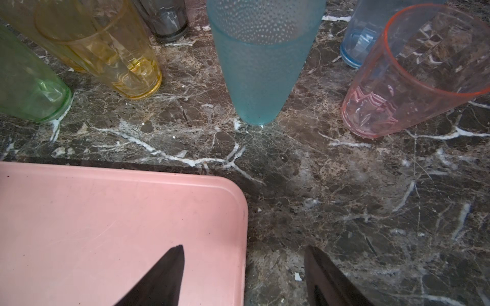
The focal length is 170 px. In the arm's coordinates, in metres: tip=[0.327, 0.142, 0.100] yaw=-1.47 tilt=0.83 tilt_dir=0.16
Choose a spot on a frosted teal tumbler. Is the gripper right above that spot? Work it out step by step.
Frosted teal tumbler: at (264, 33)
Spot straight below the gripper: (246, 243)
Error right in the image ≈ 0.017 m
Error up in the image ≈ 0.119 m
Image right, in the arm's axes = (cos(yaw), sin(yaw)) = (cos(-1.47), sin(-1.47)) = (0.101, -0.995)
Image up, in the arm's axes = (-sin(yaw), cos(yaw)) = (0.995, 0.101)
Move = error right × image right + error up × image up = 0.017 × (0.101, -0.995) + 0.119 × (0.995, 0.101) = (0.120, -0.005) m
Goal = tip + move = (0.327, 0.142) + (0.120, -0.005) = (0.447, 0.137) m
Distance to move = √(0.120² + (-0.005)²) = 0.120 m
Lined up (within 0.02 m)? 0.120 ≥ 0.02, so no
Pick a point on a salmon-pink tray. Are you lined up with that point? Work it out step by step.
Salmon-pink tray: at (90, 224)
Spot straight below the gripper: (246, 243)
Error right in the image ≈ -0.168 m
Error up in the image ≈ 0.017 m
Image right, in the arm's axes = (cos(yaw), sin(yaw)) = (cos(-1.47), sin(-1.47)) = (0.101, -0.995)
Image up, in the arm's axes = (-sin(yaw), cos(yaw)) = (0.995, 0.101)
Move = error right × image right + error up × image up = -0.168 × (0.101, -0.995) + 0.017 × (0.995, 0.101) = (0.000, 0.169) m
Goal = tip + move = (0.327, 0.142) + (0.000, 0.169) = (0.327, 0.311) m
Distance to move = √(0.000² + 0.169²) = 0.169 m
Lined up (within 0.02 m)? 0.169 ≥ 0.02, so no
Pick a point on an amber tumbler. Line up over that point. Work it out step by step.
Amber tumbler: at (102, 36)
Spot straight below the gripper: (246, 243)
Error right in the image ≈ -0.119 m
Error up in the image ≈ 0.161 m
Image right, in the arm's axes = (cos(yaw), sin(yaw)) = (cos(-1.47), sin(-1.47)) = (0.101, -0.995)
Image up, in the arm's axes = (-sin(yaw), cos(yaw)) = (0.995, 0.101)
Move = error right × image right + error up × image up = -0.119 × (0.101, -0.995) + 0.161 × (0.995, 0.101) = (0.148, 0.135) m
Goal = tip + move = (0.327, 0.142) + (0.148, 0.135) = (0.475, 0.277) m
Distance to move = √(0.148² + 0.135²) = 0.200 m
Already lined up (within 0.02 m)? 0.200 ≥ 0.02, so no
